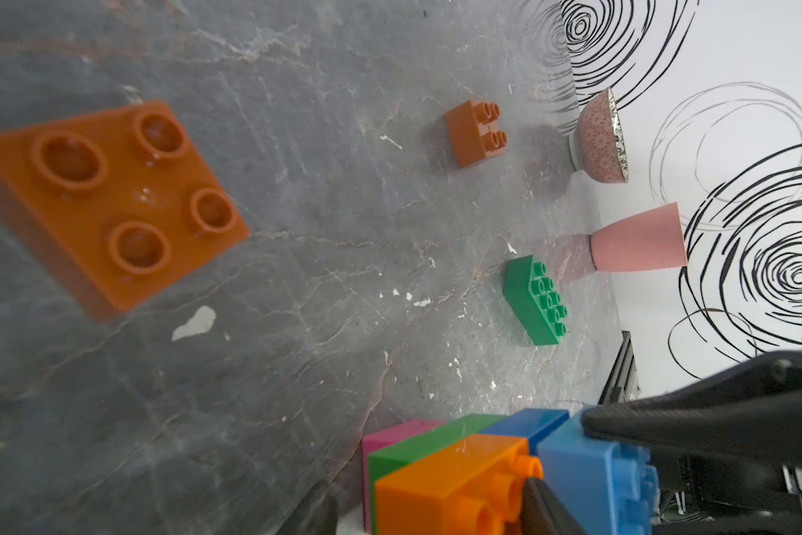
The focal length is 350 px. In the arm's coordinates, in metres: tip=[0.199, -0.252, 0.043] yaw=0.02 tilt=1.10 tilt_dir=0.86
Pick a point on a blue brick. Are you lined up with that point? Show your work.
Blue brick: pixel (602, 478)
Spot straight below the gripper: (424, 490)
Gap right in the image ≈ 0.026 m
Gap up in the image ≈ 0.003 m
Image right, in the arm's axes = (cos(yaw), sin(yaw)) = (cos(0.02), sin(0.02)) = (1.000, 0.020)
Image up, in the arm's axes = (-sin(yaw), cos(yaw)) = (-0.020, 1.000)
Move = gap right × image right + gap up × image up = 0.026 × (1.000, 0.020) + 0.003 × (-0.020, 1.000) = (0.026, 0.004) m
Target = tip + move = (0.199, -0.252) + (0.026, 0.004) = (0.225, -0.248) m
Length of the move = √(0.026² + 0.004²) = 0.026 m
Lined up (within 0.02 m)? 0.026 ≥ 0.02, so no
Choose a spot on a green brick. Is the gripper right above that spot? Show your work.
Green brick: pixel (531, 296)
Spot straight below the gripper: (424, 490)
Gap right in the image ≈ 0.146 m
Gap up in the image ≈ 0.082 m
Image right, in the arm's axes = (cos(yaw), sin(yaw)) = (cos(0.02), sin(0.02)) = (1.000, 0.020)
Image up, in the arm's axes = (-sin(yaw), cos(yaw)) = (-0.020, 1.000)
Move = gap right × image right + gap up × image up = 0.146 × (1.000, 0.020) + 0.082 × (-0.020, 1.000) = (0.144, 0.085) m
Target = tip + move = (0.199, -0.252) + (0.144, 0.085) = (0.343, -0.167) m
Length of the move = √(0.144² + 0.085²) = 0.167 m
Lined up (within 0.02 m)? 0.167 ≥ 0.02, so no
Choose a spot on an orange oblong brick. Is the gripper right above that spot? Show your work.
Orange oblong brick: pixel (101, 185)
Spot straight below the gripper: (424, 490)
Gap right in the image ≈ -0.074 m
Gap up in the image ≈ 0.059 m
Image right, in the arm's axes = (cos(yaw), sin(yaw)) = (cos(0.02), sin(0.02)) = (1.000, 0.020)
Image up, in the arm's axes = (-sin(yaw), cos(yaw)) = (-0.020, 1.000)
Move = gap right × image right + gap up × image up = -0.074 × (1.000, 0.020) + 0.059 × (-0.020, 1.000) = (-0.075, 0.058) m
Target = tip + move = (0.199, -0.252) + (-0.075, 0.058) = (0.124, -0.194) m
Length of the move = √((-0.075)² + 0.058²) = 0.095 m
Lined up (within 0.02 m)? 0.095 ≥ 0.02, so no
